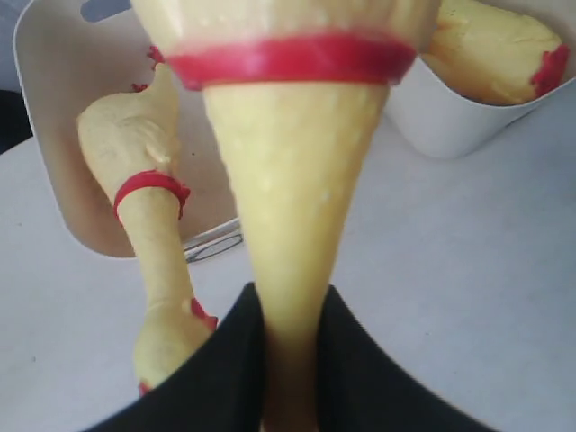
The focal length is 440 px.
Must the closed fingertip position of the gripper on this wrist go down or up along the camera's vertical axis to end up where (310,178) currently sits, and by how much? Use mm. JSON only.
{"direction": "up", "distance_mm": 35}

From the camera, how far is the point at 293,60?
0.066m

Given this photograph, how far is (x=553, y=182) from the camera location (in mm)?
452

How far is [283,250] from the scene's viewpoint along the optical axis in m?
0.083

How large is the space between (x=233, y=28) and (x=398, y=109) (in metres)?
0.390

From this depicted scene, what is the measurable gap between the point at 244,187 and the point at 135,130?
279mm

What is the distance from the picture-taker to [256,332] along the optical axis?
9.1 cm

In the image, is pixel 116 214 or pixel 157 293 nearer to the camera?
pixel 157 293

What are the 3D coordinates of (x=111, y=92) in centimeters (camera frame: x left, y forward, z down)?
(18.7, 47.5, -11.0)

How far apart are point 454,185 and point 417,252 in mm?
81

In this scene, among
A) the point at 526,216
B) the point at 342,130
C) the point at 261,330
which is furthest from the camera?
the point at 526,216

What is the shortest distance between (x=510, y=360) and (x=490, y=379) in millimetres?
26

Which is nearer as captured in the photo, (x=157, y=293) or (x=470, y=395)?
(x=157, y=293)

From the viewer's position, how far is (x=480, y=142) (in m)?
0.424

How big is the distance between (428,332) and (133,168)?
0.301 metres

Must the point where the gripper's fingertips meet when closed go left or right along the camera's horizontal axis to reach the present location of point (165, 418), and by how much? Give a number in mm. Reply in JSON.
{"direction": "left", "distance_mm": 18}

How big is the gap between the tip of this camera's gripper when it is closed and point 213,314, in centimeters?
33.1

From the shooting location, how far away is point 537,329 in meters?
0.415

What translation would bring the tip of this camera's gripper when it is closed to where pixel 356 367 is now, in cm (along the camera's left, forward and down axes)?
(-1.0, -4.3, -0.2)

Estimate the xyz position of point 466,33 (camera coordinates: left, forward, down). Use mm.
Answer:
(-164, 408, -148)

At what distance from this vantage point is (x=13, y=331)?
1.432 ft

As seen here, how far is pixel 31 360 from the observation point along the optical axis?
429 mm

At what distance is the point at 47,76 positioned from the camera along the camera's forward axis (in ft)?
1.254

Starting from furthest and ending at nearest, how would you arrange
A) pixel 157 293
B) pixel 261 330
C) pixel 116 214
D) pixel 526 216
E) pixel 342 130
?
pixel 526 216 → pixel 116 214 → pixel 157 293 → pixel 261 330 → pixel 342 130

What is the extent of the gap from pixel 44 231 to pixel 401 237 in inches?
14.40

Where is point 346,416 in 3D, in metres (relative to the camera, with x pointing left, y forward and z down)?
(-0.008, 0.063, 0.031)

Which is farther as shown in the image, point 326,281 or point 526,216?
point 526,216
